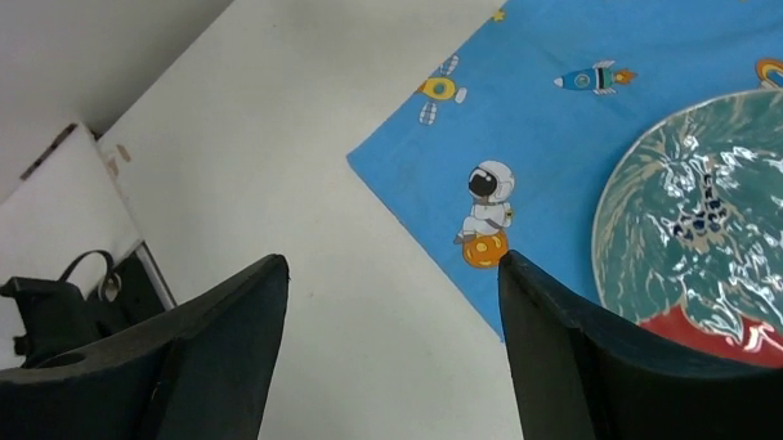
If the plate at pixel (706, 225) must leave the photo by the nearest side, which way does it travel, left or right? right
Would someone who claims the plate at pixel (706, 225) lies left of the image centre be mistaken? yes
